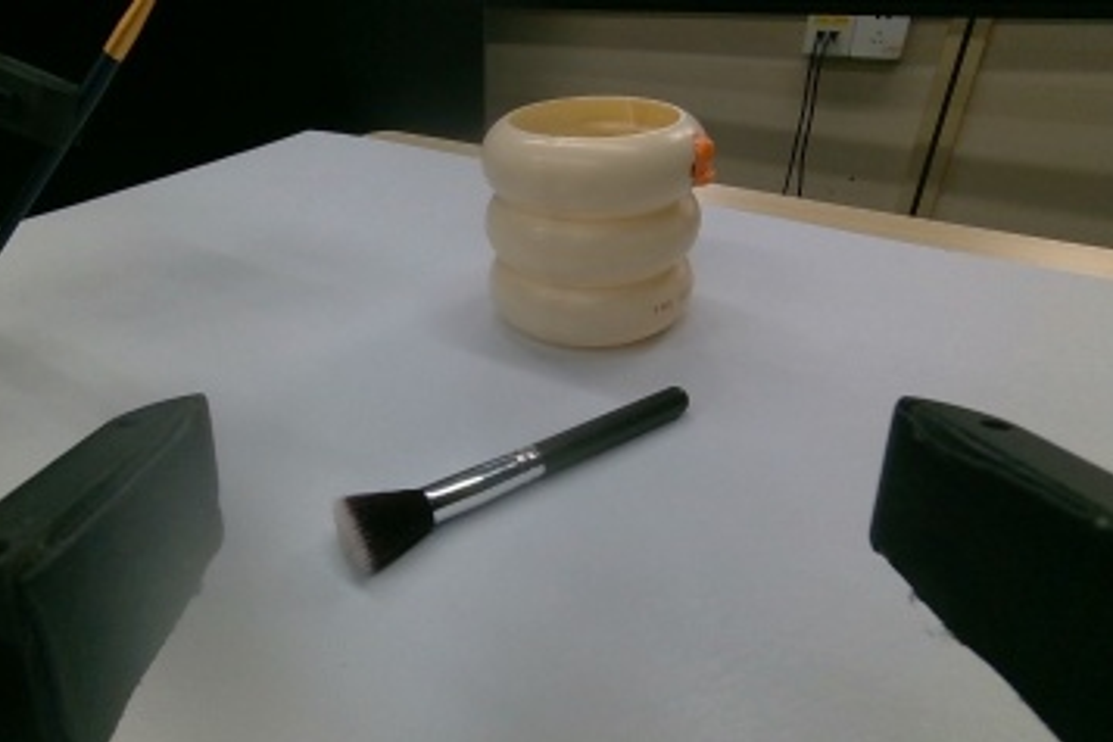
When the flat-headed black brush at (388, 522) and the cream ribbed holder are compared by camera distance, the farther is the cream ribbed holder.
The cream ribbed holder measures 96 mm across.
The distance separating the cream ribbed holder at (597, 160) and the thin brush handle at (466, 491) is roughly 142 mm.
